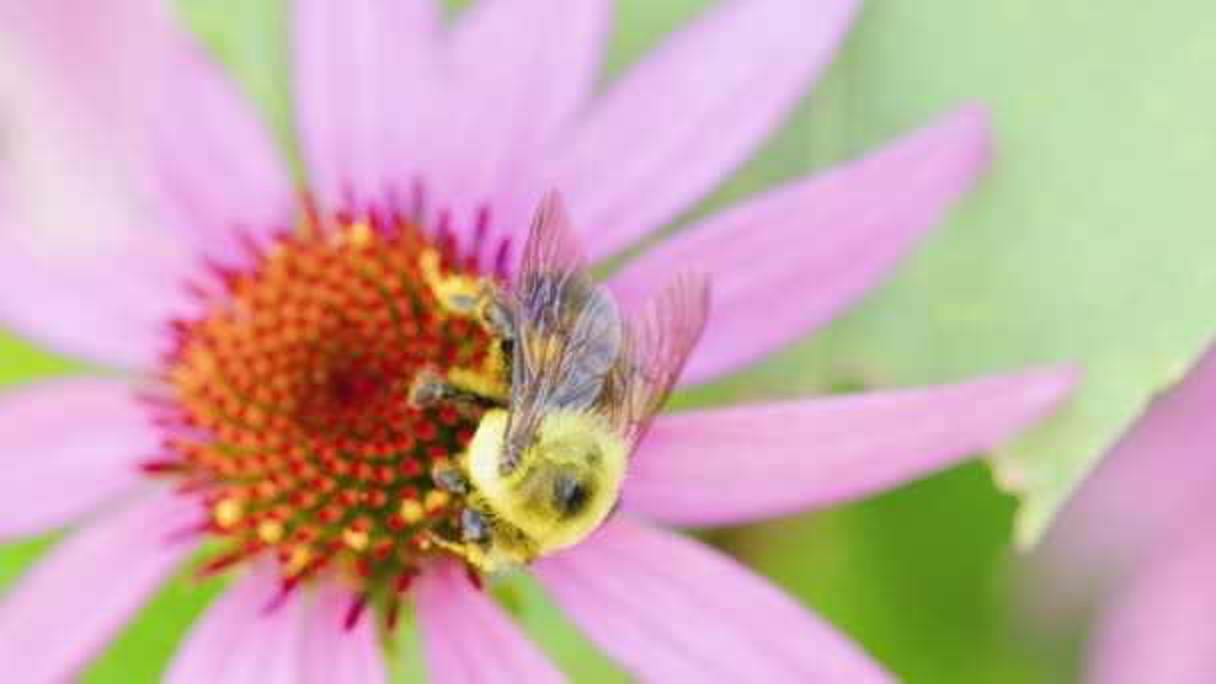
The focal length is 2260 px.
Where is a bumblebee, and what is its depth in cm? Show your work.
Location: (557, 397)
Endpoints: (493, 569), (565, 209)
Apparent span = √((565 - 493)² + (569 - 209)²) = 367 px
Actual span ≈ 1.7 cm
Distance from the camera = focal length · actual span / apparent span = 2260 · 1.7 / 367 = 10.5 cm
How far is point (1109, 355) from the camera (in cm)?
10.3
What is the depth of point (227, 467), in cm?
12.5
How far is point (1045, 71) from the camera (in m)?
0.107
